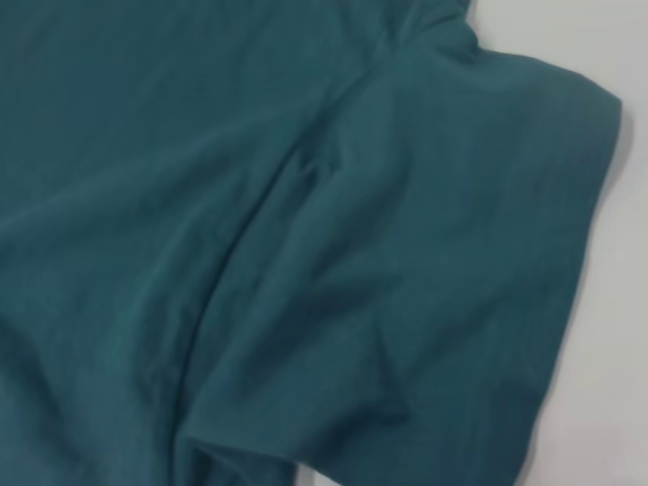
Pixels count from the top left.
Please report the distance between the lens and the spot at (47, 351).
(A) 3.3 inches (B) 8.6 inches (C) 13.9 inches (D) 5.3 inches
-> B
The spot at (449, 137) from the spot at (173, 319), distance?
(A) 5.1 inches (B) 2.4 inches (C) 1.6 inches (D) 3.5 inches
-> A
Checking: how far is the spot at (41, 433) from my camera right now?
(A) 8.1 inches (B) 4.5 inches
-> A
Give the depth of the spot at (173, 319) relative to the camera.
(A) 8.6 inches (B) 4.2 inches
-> A
